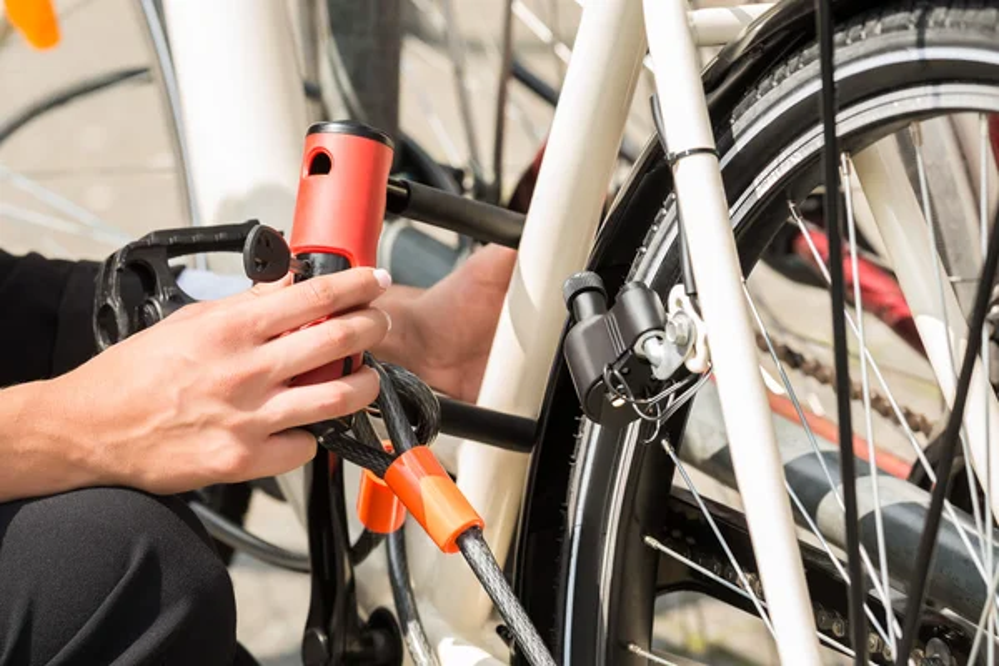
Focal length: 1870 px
the bicycle spoke at pixel 864,390 real-world length (centimetres): 24.6
the orange plastic clamp at pixel 432,497 measured width (centimetres): 2.6
closer one (the orange plastic clamp at pixel 432,497, the bicycle chain at pixel 854,390): orange plastic clamp
est. length of the orange plastic clamp at pixel 432,497 (centimetres): 5.1
